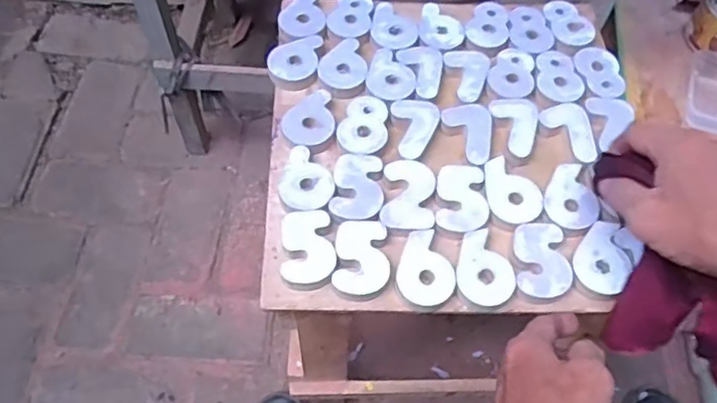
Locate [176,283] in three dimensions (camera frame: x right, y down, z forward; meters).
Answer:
(-0.259, 0.117, 0.862)

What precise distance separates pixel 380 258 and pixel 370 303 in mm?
36

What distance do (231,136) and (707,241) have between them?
2.515ft

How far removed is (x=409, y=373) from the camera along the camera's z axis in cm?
82.0

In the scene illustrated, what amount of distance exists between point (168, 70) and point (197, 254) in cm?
26.5

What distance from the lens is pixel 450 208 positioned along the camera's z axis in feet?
1.639

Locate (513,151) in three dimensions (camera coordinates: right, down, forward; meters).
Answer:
(0.135, -0.043, 0.528)

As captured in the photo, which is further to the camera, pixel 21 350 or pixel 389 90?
pixel 21 350

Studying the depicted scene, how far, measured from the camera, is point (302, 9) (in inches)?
23.98

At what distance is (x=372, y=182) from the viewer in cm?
50.7

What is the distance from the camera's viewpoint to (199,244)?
895 millimetres

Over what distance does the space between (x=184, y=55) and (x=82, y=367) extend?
1.432 ft

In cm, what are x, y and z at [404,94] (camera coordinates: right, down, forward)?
(4.2, -9.9, 55.7)

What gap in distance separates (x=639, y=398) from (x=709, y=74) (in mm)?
430

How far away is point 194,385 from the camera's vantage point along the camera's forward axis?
2.571 feet

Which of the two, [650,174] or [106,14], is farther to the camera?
[106,14]

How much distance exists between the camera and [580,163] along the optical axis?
52.4 centimetres

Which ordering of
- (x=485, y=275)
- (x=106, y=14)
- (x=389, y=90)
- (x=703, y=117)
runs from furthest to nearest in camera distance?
(x=106, y=14) → (x=703, y=117) → (x=389, y=90) → (x=485, y=275)

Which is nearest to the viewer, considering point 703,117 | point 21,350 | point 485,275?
point 485,275

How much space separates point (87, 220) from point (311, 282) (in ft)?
1.965

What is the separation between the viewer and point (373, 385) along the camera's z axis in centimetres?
65.6

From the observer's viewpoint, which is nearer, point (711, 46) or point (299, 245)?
point (299, 245)

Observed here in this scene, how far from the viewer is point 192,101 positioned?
89.5cm
